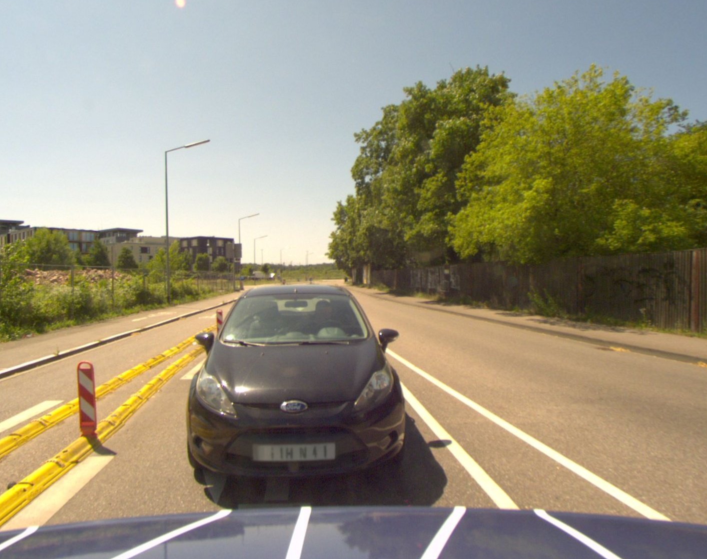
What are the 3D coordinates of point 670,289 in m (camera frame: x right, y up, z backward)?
(7.95, -0.26, -12.54)

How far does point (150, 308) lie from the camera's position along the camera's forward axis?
67.7 ft

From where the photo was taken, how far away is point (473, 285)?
76.6ft

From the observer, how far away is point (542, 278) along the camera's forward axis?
17800mm

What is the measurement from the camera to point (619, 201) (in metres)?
14.8

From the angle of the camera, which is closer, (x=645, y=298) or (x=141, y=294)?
(x=645, y=298)

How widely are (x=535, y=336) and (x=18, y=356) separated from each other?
42.9 feet

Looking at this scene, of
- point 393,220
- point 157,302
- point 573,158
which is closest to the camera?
point 573,158

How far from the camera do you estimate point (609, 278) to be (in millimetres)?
14554

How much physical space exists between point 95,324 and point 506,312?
15.7 metres

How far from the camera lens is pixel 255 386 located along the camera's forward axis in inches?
131

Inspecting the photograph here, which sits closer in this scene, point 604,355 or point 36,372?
point 36,372

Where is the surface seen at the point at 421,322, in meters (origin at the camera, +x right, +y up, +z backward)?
(2.31, -1.55, -16.72)

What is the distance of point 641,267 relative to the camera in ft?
44.1

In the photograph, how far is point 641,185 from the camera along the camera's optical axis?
14.3 meters

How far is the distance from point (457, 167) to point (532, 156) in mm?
9320

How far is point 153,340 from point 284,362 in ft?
32.3

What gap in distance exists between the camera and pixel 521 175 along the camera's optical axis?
15.9m

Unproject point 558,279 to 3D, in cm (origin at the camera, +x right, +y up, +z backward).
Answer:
(706, 0, -1692)

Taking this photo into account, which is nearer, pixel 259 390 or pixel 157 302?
pixel 259 390

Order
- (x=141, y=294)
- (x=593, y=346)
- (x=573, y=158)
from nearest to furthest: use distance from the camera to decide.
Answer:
(x=593, y=346), (x=573, y=158), (x=141, y=294)

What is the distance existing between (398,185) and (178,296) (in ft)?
47.3

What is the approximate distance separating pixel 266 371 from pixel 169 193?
22.6 metres
